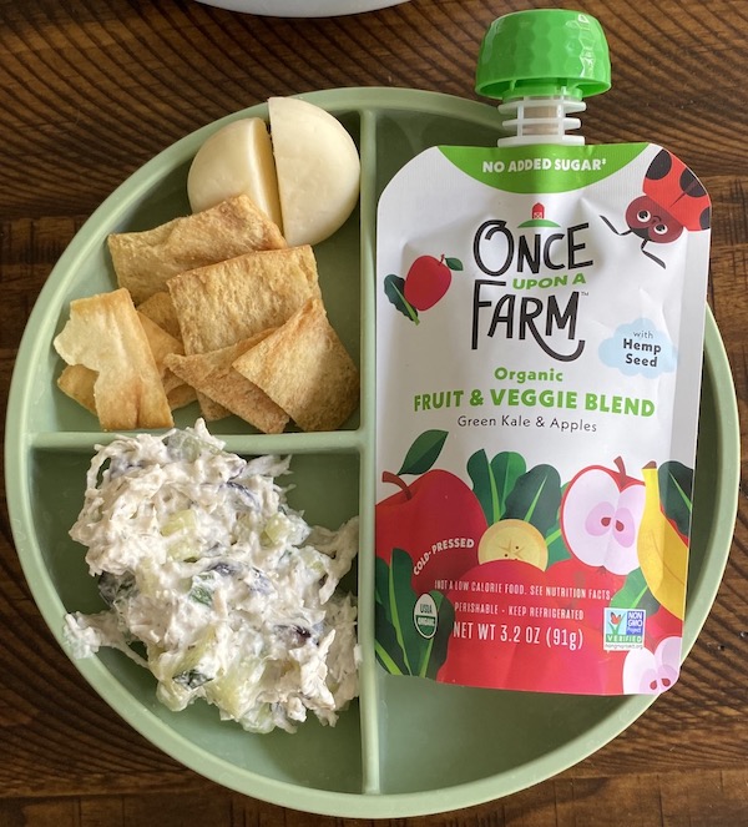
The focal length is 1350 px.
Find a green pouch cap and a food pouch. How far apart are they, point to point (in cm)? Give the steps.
Green pouch cap: pixel (544, 56), depth ≈ 31.0 cm
Food pouch: pixel (540, 389), depth ≈ 32.2 cm
Difference across the image ≈ 7.6 cm
Depth difference = 32.2 - 31.0 = 1.2 cm
Distance = √(difference across the image² + depth difference²) = √(7.6² + 1.2²) = 7.7 cm
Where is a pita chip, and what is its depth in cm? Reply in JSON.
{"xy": [190, 245], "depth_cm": 33.7}
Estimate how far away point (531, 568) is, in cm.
32.0
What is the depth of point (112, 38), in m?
0.359
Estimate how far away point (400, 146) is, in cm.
34.7
